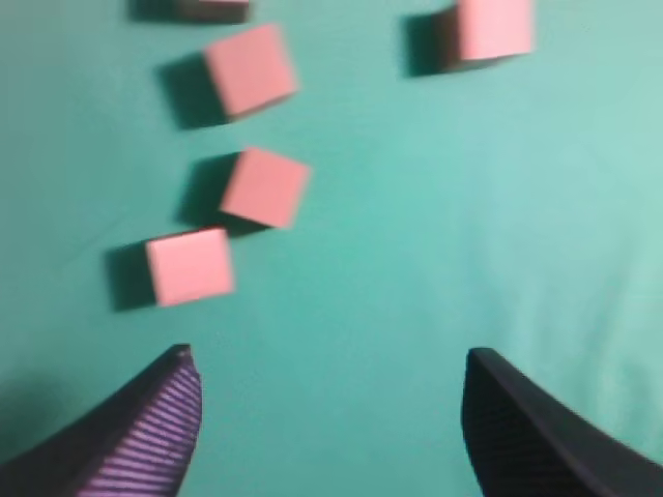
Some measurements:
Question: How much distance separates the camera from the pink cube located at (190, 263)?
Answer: Somewhere near 232 mm.

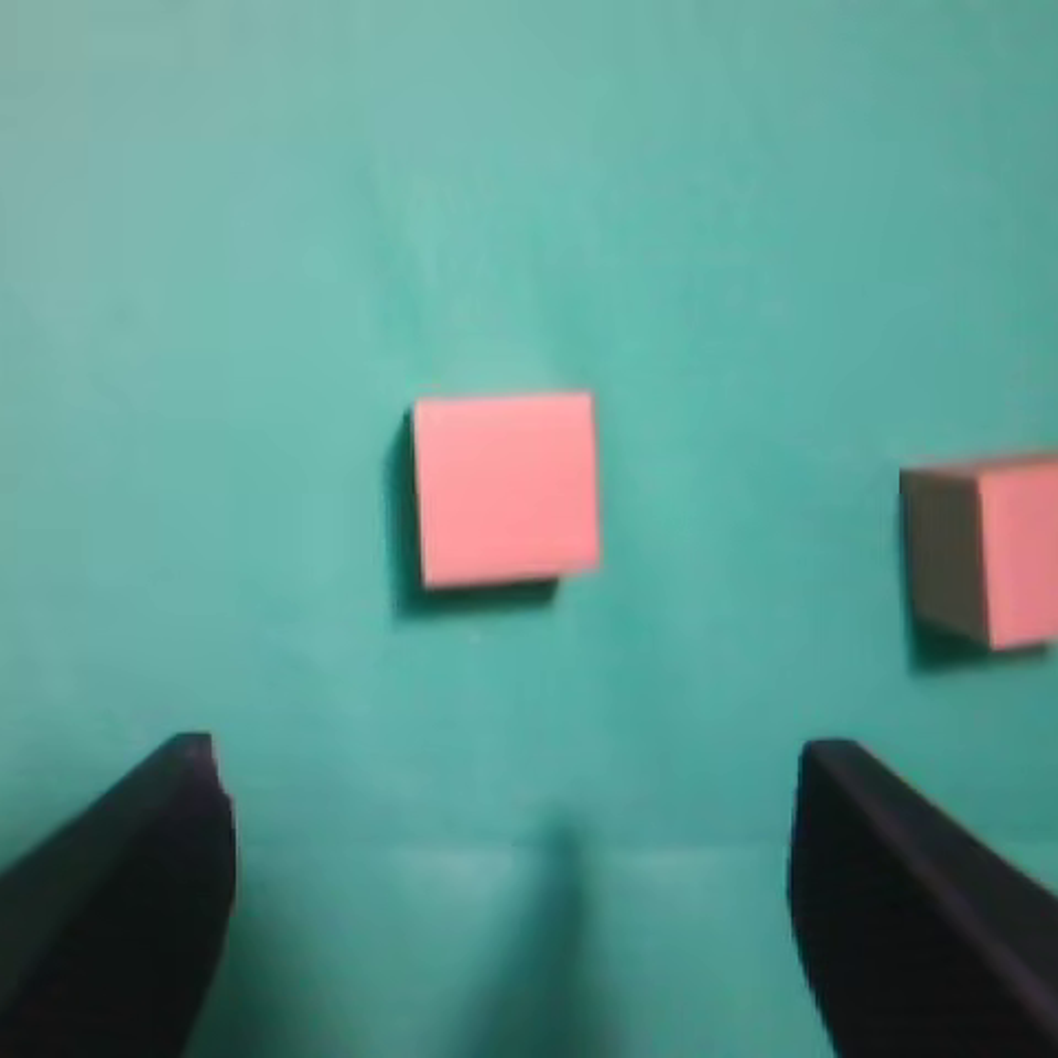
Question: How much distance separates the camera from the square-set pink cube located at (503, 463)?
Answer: Somewhere near 183 mm.

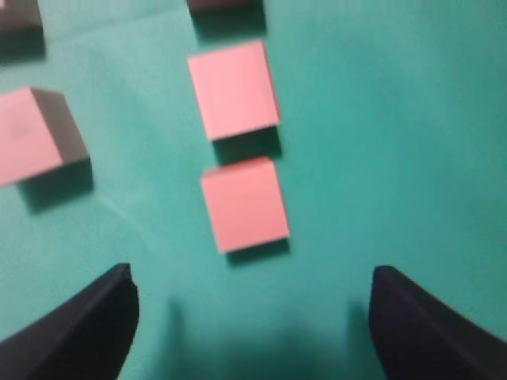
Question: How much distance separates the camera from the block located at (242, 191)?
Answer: Somewhere near 155 mm.

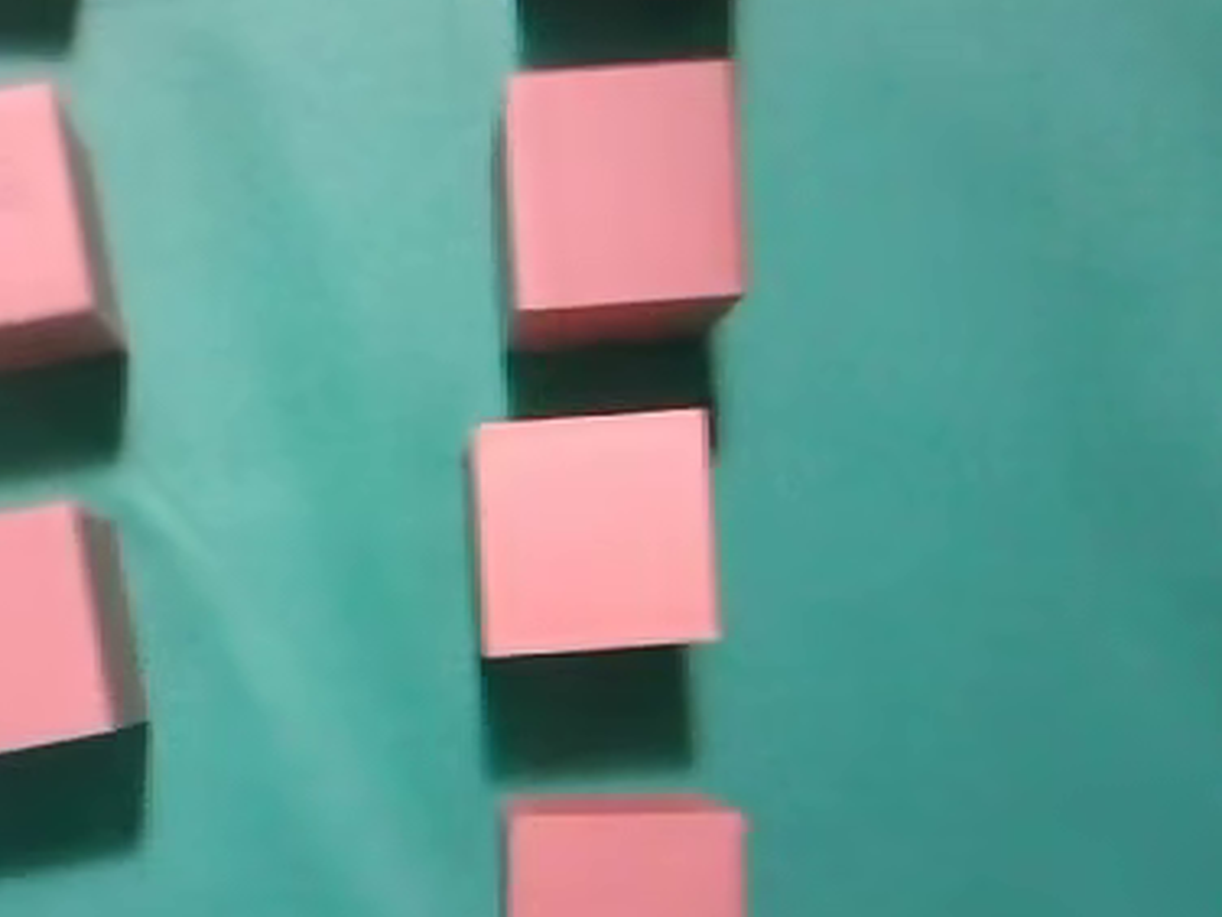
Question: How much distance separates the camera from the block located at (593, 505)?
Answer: Somewhere near 204 mm.

